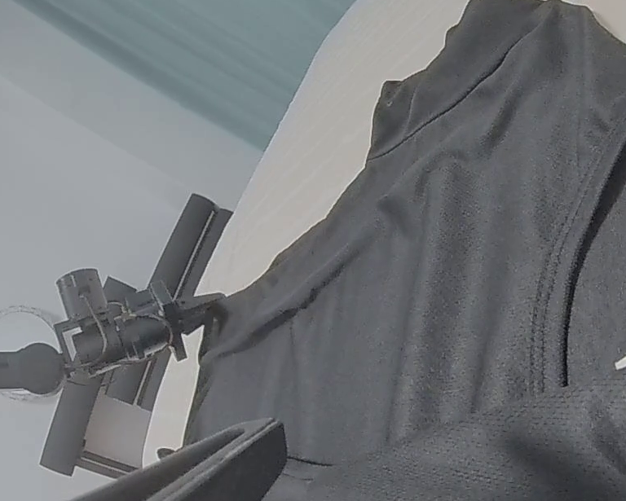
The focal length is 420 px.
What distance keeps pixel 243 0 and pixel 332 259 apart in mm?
1896

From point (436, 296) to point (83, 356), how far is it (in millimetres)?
478

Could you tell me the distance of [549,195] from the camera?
5.76 inches

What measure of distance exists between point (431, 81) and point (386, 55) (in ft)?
0.832

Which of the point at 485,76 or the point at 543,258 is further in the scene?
the point at 485,76

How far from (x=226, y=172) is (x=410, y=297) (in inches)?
101.40

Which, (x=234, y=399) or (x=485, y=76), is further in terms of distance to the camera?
(x=234, y=399)

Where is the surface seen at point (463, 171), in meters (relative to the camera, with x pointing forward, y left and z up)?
(0.210, -0.078, 0.042)

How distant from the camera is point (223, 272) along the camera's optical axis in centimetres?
82.1

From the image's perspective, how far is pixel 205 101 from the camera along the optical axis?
2.535 meters

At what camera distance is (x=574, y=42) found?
0.535 feet

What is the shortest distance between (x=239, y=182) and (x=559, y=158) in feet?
8.661

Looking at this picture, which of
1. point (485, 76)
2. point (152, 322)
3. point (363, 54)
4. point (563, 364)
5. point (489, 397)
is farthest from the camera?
point (363, 54)

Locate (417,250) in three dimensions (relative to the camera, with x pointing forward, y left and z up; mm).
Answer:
(218, -54, 0)

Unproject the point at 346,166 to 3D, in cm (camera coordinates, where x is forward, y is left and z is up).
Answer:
(42.4, -3.1, 8.4)

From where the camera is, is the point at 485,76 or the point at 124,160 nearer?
the point at 485,76

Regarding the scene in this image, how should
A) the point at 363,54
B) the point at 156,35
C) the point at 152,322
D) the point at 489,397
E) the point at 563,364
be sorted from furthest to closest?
the point at 156,35 > the point at 363,54 > the point at 152,322 > the point at 489,397 > the point at 563,364

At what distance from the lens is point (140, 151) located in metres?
2.464

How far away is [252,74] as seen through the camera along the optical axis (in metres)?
2.207

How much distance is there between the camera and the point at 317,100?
0.795 metres

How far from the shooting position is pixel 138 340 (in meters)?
0.539

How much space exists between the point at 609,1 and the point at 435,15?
279 millimetres

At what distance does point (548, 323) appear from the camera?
12.3 centimetres
